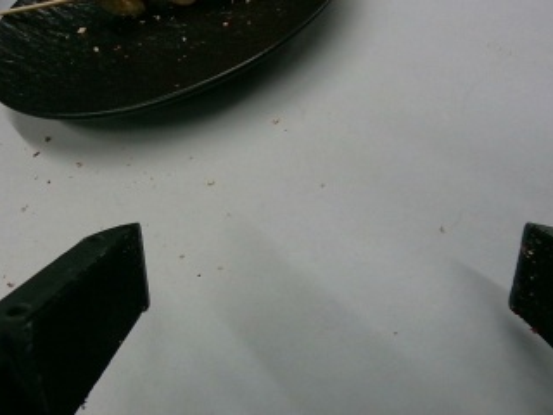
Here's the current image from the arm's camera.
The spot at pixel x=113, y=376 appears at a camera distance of 0.115 m.
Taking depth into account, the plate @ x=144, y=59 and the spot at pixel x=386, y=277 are 0.163 m apart.
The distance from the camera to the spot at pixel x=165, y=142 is 0.172 m.
